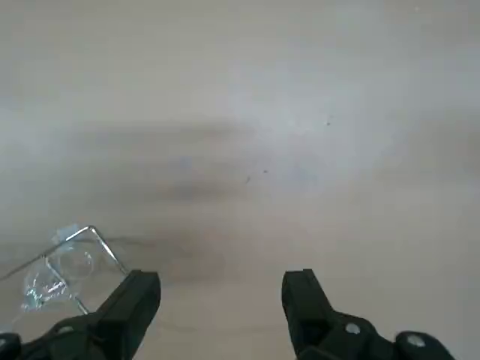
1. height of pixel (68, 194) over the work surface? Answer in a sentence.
Its height is 0 mm.
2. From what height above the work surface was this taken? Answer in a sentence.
The camera is at 519 mm.
